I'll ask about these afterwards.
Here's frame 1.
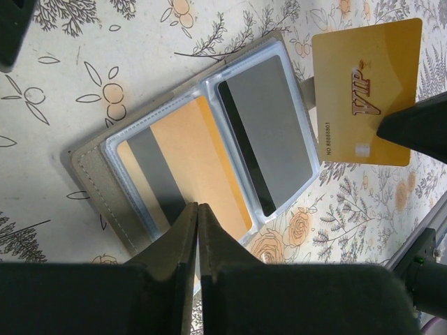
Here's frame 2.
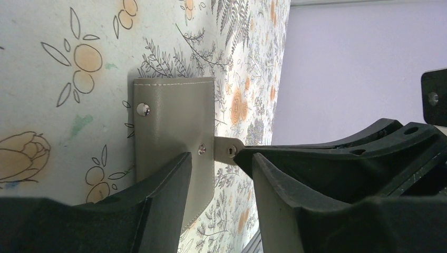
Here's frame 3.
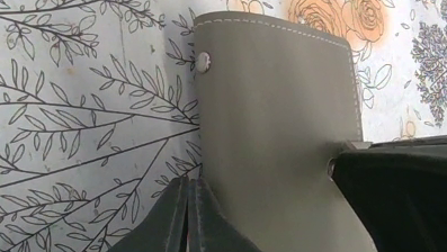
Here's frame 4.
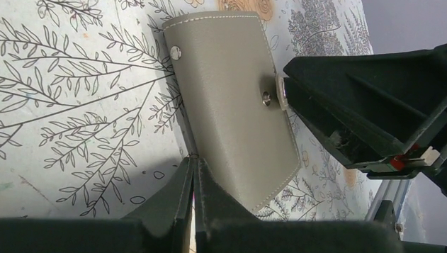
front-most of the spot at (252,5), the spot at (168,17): the spot at (168,17)
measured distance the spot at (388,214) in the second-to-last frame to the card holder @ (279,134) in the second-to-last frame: 4.1 centimetres
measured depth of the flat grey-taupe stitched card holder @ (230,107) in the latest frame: 15.3 centimetres
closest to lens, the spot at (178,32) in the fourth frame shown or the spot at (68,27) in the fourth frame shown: the spot at (68,27) in the fourth frame shown
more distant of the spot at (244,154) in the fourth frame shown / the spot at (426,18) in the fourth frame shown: the spot at (426,18) in the fourth frame shown
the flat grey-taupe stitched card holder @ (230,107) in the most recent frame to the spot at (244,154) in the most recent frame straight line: 2.5 centimetres
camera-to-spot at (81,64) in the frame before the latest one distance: 13.6 centimetres
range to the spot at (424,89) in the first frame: 43.0 centimetres
